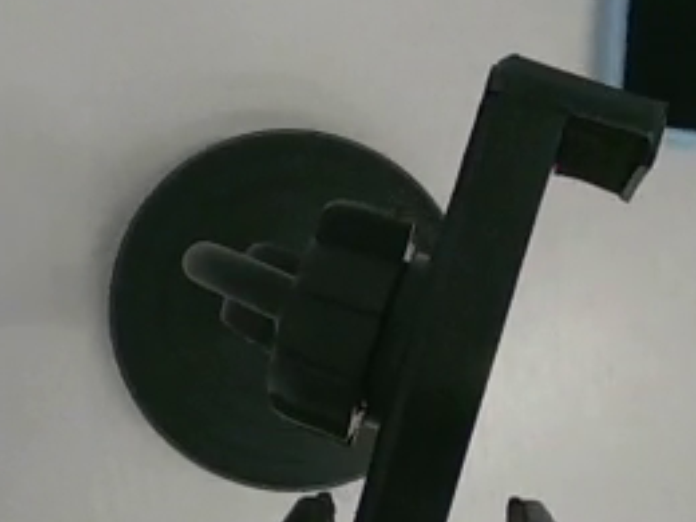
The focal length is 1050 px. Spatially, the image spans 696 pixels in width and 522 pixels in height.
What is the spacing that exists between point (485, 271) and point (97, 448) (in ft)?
0.763

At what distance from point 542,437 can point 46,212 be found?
7.11 inches

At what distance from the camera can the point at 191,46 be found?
0.351 m

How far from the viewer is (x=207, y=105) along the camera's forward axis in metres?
0.351

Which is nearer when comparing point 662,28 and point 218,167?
point 218,167

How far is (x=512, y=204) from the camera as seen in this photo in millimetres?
135

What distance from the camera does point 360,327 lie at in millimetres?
134

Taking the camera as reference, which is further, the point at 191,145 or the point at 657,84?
the point at 657,84

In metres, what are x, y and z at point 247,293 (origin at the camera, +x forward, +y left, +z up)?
(0.153, 0.014, -0.005)

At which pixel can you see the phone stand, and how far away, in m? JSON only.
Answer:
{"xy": [475, 279], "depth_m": 0.131}

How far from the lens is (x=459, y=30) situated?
36.9 centimetres

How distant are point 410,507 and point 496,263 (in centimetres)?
3.2

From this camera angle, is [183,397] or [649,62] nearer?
[183,397]

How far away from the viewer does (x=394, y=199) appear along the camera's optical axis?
1.152 feet

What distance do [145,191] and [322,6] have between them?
84 millimetres

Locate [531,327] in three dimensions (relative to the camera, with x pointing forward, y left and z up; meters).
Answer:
(0.367, -0.065, -0.024)

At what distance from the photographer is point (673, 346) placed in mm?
377

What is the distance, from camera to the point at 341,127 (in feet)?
1.177
